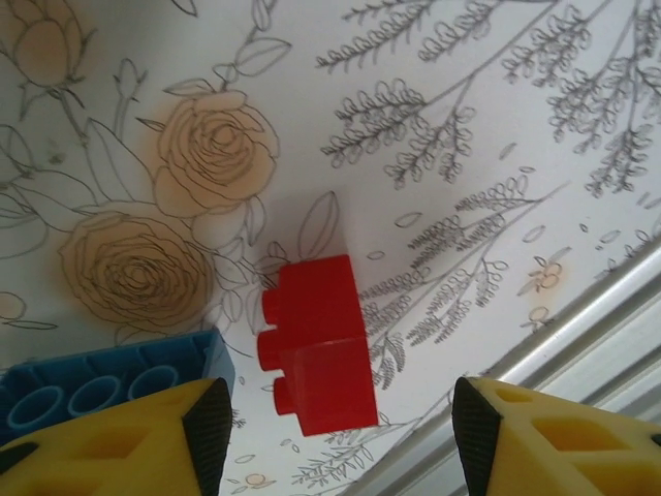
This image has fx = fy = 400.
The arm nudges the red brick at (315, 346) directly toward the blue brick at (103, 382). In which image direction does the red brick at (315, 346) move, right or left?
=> Left
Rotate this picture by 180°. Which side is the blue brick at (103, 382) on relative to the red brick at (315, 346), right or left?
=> Right
